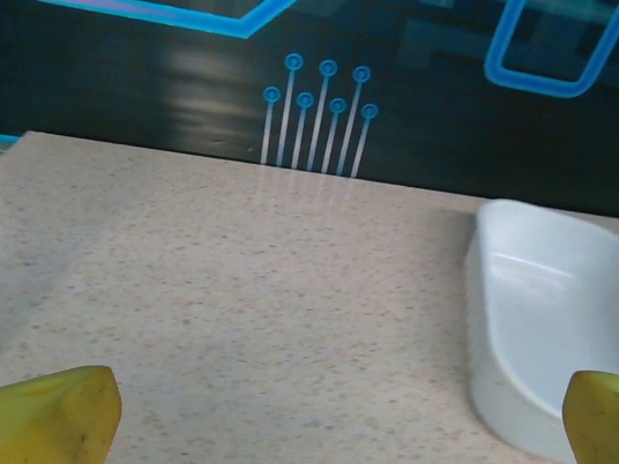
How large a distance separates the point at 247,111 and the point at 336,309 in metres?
0.253

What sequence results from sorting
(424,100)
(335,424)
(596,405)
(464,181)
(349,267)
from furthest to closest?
(464,181) → (424,100) → (349,267) → (335,424) → (596,405)

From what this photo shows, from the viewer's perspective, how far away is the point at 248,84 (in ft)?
1.588

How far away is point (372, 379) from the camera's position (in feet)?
1.069

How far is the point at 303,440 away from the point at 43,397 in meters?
0.232

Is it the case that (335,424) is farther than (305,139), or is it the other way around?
(305,139)

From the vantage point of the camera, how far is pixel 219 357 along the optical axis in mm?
320

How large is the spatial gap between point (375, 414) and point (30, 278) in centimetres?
27.4

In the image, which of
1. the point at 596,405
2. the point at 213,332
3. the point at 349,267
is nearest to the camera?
the point at 596,405

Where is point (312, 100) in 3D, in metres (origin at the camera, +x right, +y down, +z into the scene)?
(0.004, -0.144, 0.495)

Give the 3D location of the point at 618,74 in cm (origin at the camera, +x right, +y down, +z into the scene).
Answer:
(34.6, -17.7, 47.9)

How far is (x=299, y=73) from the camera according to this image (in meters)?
0.477

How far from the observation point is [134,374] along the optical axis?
30.0 centimetres

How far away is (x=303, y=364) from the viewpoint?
0.327m

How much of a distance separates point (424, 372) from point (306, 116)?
0.304 m

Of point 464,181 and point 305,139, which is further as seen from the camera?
point 464,181

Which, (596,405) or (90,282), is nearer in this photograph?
(596,405)

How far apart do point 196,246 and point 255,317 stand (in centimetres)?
9.5

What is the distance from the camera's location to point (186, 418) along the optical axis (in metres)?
0.282

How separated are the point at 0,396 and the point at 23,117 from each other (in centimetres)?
52.3

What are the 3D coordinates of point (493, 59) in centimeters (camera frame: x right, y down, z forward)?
(19.8, -18.6, 47.0)

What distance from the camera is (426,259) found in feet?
1.466

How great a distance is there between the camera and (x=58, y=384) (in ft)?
0.272
